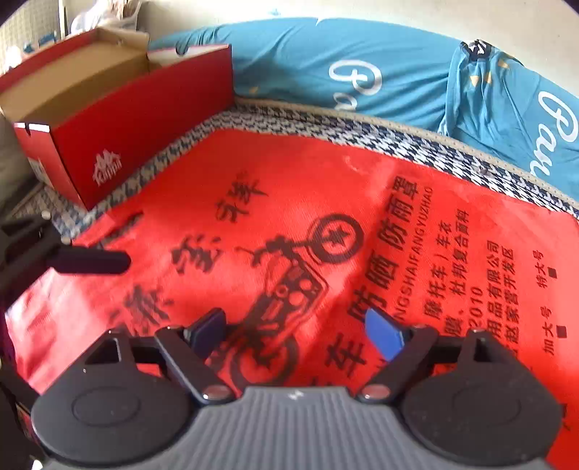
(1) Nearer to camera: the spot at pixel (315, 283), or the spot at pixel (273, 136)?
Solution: spot at pixel (315, 283)
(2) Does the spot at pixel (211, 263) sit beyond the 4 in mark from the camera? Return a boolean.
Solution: true
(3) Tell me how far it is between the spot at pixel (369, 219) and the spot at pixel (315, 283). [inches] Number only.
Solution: 2.8
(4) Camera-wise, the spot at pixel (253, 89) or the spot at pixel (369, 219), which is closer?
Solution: spot at pixel (369, 219)
